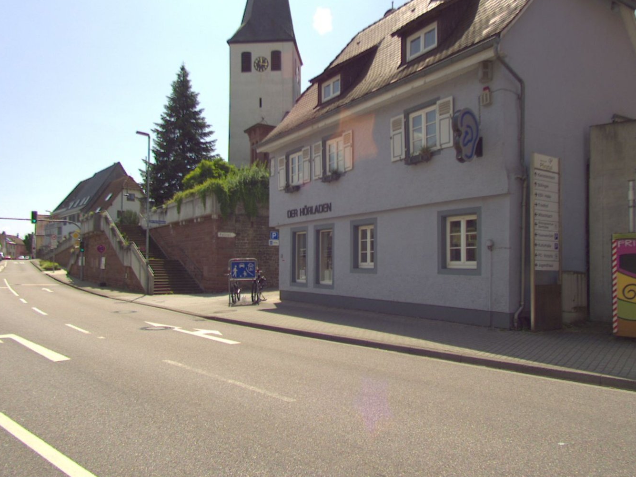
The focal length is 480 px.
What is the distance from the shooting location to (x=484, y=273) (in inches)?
404

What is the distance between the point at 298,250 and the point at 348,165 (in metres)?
4.33

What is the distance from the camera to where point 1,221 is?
38.3 meters

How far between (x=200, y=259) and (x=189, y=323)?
1326cm

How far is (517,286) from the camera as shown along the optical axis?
9.79m

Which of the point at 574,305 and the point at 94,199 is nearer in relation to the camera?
the point at 574,305

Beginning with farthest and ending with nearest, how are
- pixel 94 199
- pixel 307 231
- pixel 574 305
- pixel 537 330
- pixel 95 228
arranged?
1. pixel 94 199
2. pixel 95 228
3. pixel 307 231
4. pixel 574 305
5. pixel 537 330

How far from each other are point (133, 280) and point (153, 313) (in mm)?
13092

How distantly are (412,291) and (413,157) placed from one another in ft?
10.5

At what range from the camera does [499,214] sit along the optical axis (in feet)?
32.8

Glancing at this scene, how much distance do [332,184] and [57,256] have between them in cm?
6933

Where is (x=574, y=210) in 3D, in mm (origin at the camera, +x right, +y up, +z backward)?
(5852, 623, -10997)

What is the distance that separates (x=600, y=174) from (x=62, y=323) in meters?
13.8

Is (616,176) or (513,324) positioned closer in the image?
(513,324)

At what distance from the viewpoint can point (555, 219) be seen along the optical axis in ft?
32.8

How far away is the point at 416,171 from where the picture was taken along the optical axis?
1188cm

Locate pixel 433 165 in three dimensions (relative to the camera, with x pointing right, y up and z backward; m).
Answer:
(2.75, 1.69, -11.42)

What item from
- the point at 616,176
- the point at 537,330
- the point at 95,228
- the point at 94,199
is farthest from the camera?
the point at 94,199

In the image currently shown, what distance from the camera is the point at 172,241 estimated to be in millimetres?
30455

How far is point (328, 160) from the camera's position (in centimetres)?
1520

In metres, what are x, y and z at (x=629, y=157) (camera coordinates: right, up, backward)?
(6.93, 1.76, -10.79)

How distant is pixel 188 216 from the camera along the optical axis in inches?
1051
